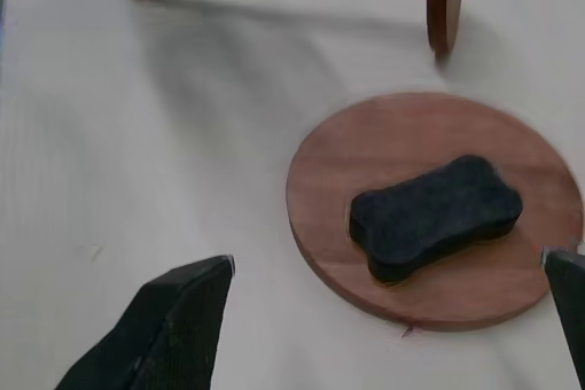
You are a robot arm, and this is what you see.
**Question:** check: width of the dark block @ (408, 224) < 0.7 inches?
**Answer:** no

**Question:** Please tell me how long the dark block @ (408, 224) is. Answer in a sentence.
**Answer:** It's about 2.7 inches long.

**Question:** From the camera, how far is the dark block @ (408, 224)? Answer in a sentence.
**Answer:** It's 7.1 inches away.

